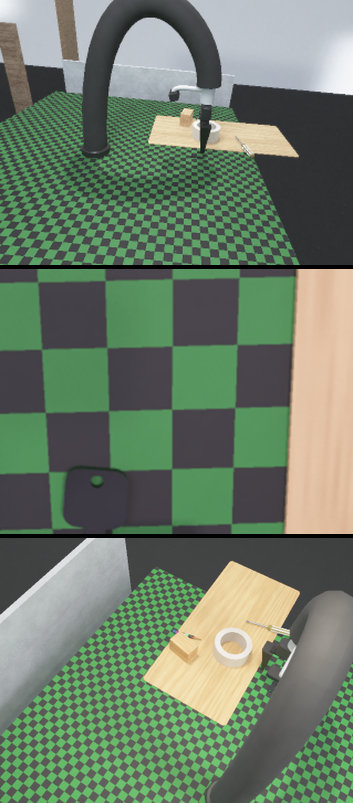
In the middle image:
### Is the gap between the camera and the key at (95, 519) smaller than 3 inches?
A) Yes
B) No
B)

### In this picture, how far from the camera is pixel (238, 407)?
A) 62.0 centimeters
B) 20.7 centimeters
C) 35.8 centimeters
B)

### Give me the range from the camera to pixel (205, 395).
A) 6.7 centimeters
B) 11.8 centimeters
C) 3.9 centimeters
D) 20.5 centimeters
D)

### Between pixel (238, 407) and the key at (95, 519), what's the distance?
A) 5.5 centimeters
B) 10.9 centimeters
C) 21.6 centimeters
A)

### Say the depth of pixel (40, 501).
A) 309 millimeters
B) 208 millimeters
B)

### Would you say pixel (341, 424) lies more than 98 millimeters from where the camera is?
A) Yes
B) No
A)

